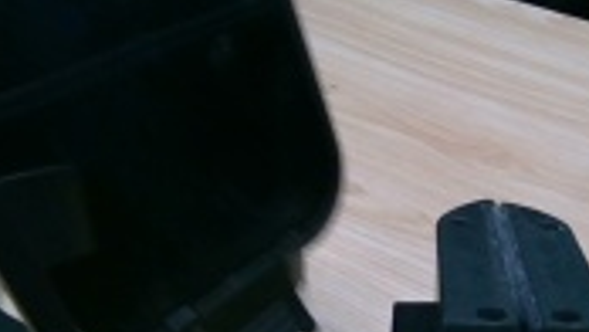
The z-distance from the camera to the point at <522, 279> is 3 inches.
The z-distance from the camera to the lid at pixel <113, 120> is 5 inches.
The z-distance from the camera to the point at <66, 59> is 5 inches.
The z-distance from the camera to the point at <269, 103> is 6 inches.
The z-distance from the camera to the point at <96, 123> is 5 inches.
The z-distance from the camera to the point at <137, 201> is 5 inches.
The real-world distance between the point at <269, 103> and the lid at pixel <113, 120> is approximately 1 inch.
